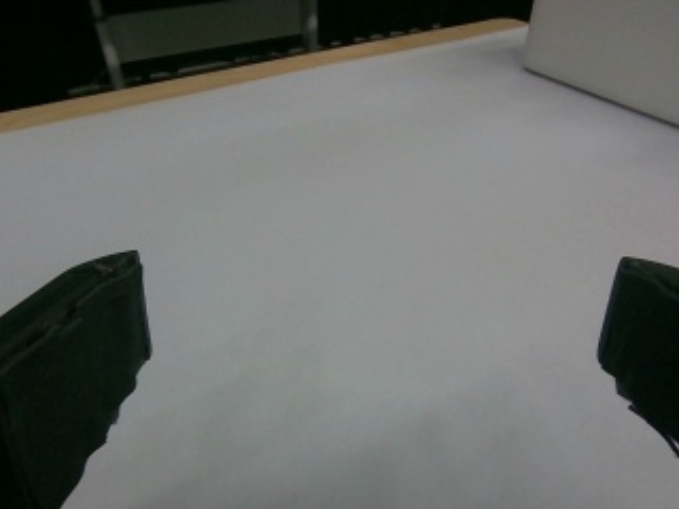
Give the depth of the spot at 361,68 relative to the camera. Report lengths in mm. 466
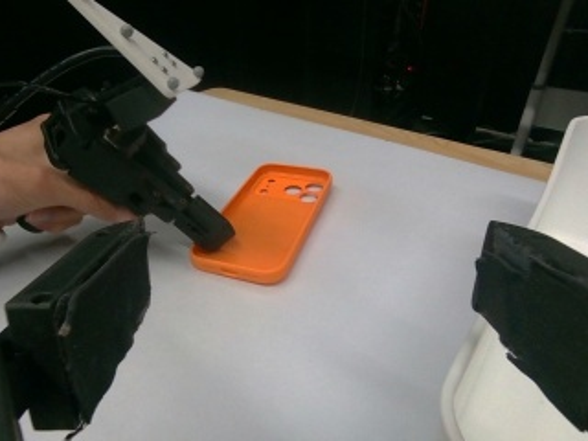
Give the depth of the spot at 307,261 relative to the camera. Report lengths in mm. 294
